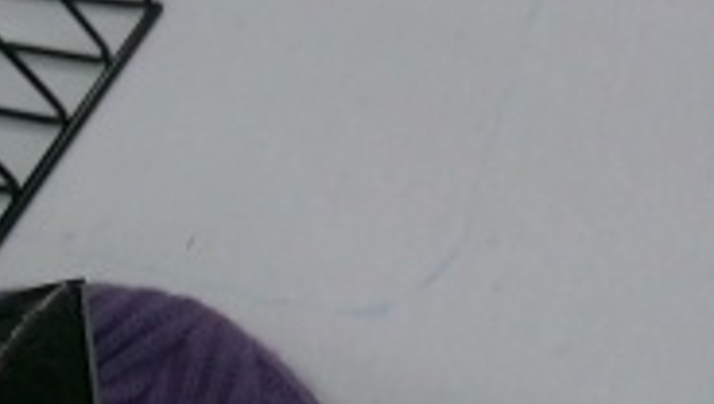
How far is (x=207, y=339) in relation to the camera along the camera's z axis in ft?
0.668

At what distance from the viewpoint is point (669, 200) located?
25.0 cm

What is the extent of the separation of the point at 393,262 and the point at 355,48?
0.311 feet

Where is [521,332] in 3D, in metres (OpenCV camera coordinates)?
(0.044, 0.035, 0.222)

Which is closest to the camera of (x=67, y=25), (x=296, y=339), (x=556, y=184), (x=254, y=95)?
(x=296, y=339)

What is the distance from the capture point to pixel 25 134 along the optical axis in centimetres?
28.3

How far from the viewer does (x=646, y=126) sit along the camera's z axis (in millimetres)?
270

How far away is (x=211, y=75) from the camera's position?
298 millimetres

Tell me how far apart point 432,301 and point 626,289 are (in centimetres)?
5.3

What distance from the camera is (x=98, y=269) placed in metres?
0.244

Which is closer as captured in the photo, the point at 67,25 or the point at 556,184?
the point at 556,184

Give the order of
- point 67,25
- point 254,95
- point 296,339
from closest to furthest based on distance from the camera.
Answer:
point 296,339 < point 254,95 < point 67,25

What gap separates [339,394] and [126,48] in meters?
0.157

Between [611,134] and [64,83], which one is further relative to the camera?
[64,83]

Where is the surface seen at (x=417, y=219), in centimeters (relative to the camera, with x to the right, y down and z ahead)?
(1.8, 0.6, 25.0)

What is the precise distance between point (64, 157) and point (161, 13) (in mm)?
76

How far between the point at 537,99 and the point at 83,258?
0.498 feet

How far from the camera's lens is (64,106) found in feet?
0.934

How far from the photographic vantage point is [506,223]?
0.247 m

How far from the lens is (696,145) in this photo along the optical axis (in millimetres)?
263

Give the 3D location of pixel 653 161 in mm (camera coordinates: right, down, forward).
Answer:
(90, -12, 260)

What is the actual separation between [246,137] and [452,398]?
113 mm

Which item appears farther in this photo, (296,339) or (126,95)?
(126,95)
